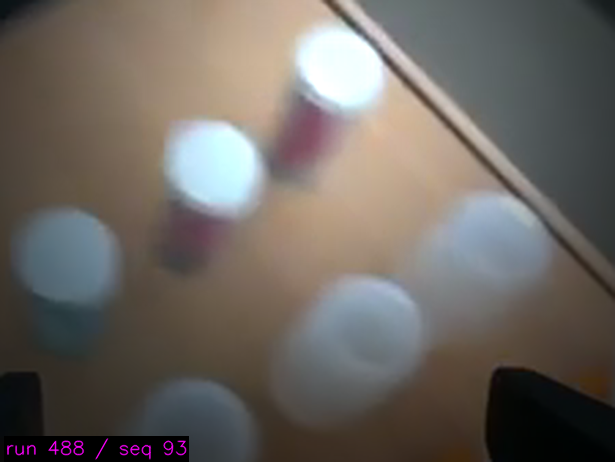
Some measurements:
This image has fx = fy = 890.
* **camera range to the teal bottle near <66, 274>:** 222 mm
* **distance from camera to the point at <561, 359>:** 318 mm
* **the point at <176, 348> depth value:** 283 mm
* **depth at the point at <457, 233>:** 262 mm
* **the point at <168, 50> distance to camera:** 326 mm
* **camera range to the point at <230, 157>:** 247 mm
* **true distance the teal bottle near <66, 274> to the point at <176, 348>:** 69 mm
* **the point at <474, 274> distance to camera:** 260 mm
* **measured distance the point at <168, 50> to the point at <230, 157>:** 97 mm
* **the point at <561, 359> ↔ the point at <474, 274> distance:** 78 mm
